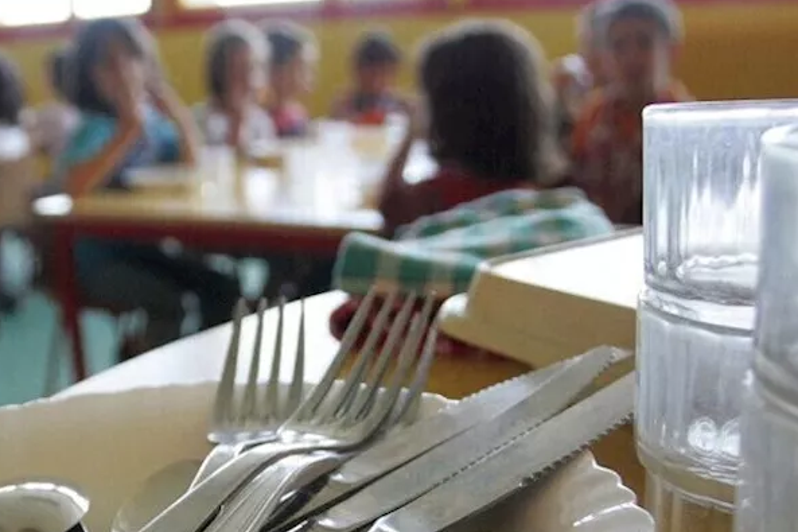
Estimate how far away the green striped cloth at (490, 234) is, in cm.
78.5
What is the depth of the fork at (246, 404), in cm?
50.1
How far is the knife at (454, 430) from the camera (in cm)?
42.3
